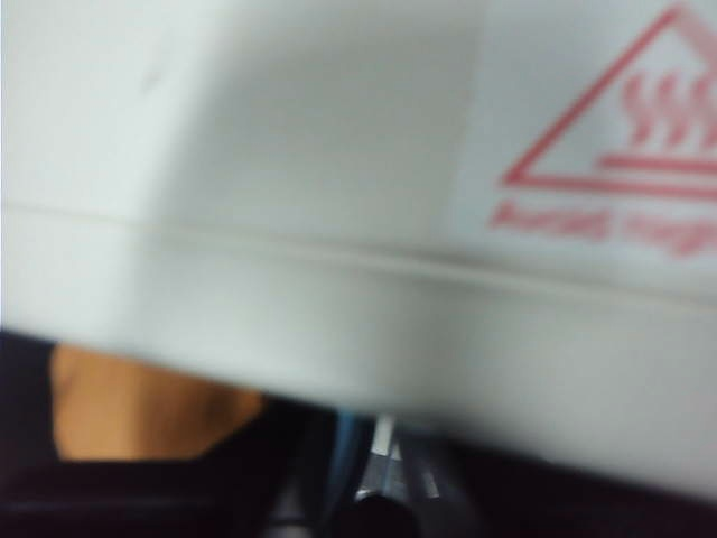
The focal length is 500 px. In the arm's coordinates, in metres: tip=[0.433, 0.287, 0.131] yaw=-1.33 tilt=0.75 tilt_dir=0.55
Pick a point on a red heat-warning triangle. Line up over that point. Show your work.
Red heat-warning triangle: pixel (621, 129)
Spot straight below the gripper: (367, 364)
Gap right in the picture ~ 0.059 m
Gap up in the picture ~ 0.036 m
Picture right, in the arm's axes = (cos(yaw), sin(yaw)) = (cos(-1.33), sin(-1.33)) = (0.238, -0.971)
Picture up, in the arm's axes = (-sin(yaw), cos(yaw)) = (0.971, 0.238)
Move = gap right * picture right + gap up * picture up = 0.059 * (0.238, -0.971) + 0.036 * (0.971, 0.238) = (0.049, -0.049) m
New position = tip + move = (0.433, 0.287) + (0.049, -0.049) = (0.482, 0.238) m
Distance to move = sqrt(0.049**2 + (-0.049)**2) = 0.069 m
Lined up to begin with (within 0.02 m)? 0.069 >= 0.02, so no
